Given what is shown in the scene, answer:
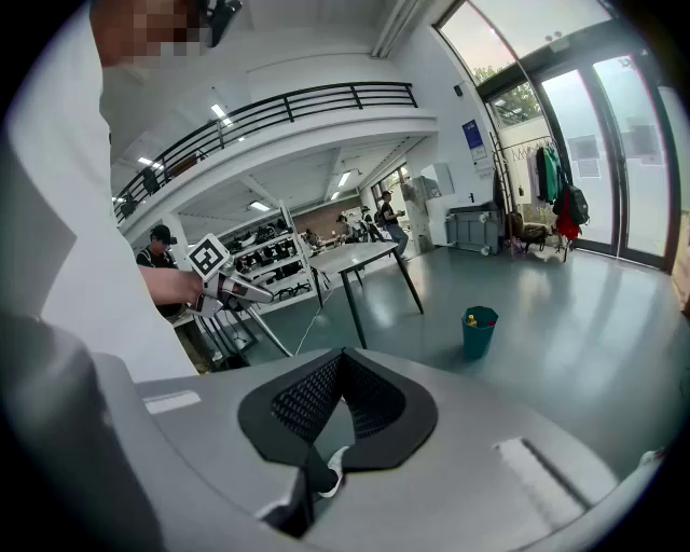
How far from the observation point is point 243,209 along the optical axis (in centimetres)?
432.7

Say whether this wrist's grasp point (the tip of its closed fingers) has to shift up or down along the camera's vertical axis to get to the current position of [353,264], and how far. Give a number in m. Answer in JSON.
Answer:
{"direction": "up", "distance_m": 0.103}

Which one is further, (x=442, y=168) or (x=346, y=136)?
(x=442, y=168)

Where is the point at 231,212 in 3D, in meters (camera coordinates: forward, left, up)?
(4.140, 3.410, 1.754)

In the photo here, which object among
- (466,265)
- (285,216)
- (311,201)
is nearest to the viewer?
(466,265)

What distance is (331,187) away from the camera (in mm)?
4770

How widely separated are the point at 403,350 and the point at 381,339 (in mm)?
251

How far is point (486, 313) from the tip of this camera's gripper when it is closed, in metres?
1.200

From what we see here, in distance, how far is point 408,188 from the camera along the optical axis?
3.536m

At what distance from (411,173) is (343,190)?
84.28 inches

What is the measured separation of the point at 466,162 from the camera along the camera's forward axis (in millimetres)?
2191

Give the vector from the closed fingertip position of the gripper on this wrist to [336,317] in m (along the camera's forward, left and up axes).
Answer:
(1.790, 0.095, -0.494)

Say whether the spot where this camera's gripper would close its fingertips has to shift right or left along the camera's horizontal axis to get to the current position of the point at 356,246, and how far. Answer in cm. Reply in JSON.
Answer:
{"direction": "right", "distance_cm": 12.8}

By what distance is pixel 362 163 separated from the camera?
13.668ft

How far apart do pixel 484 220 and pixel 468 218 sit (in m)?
0.404

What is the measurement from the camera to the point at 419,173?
11.384ft

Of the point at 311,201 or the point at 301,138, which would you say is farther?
the point at 311,201

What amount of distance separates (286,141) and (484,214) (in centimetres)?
320.8

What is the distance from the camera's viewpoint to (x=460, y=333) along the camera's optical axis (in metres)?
1.064

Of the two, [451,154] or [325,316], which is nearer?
[325,316]

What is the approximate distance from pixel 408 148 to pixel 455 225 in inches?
93.79

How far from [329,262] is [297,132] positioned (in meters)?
2.194

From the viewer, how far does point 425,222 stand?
11.355 ft

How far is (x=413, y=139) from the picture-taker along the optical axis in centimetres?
303.8

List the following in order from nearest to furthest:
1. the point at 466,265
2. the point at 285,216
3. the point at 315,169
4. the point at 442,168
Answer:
the point at 466,265
the point at 285,216
the point at 442,168
the point at 315,169

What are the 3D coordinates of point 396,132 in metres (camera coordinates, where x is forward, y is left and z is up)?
(2.265, -0.884, 2.436)

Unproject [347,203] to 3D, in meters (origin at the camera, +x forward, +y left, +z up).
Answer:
(5.251, -0.073, 2.304)
